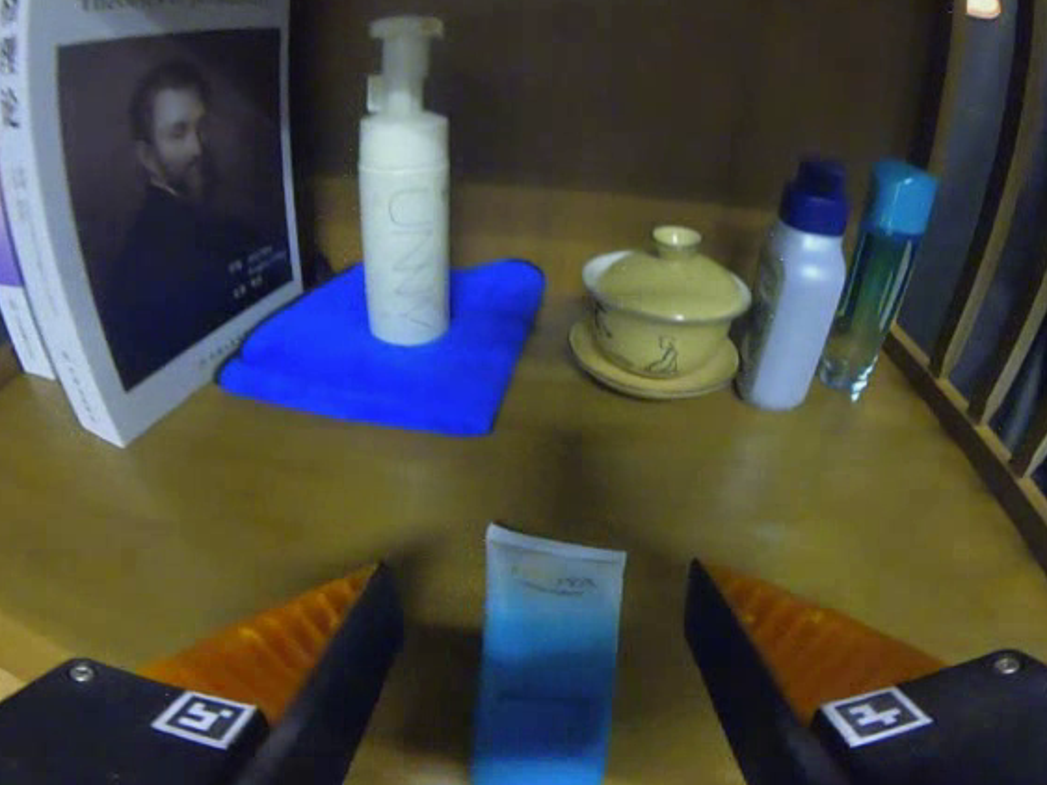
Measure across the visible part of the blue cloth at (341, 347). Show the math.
Actual size ≈ 14.2 cm
Endpoints: (242, 347), (521, 347)
Size in the image = 521 − 242 = 279 px
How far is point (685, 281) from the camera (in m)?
0.28
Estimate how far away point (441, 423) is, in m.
0.26
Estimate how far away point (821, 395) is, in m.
0.31
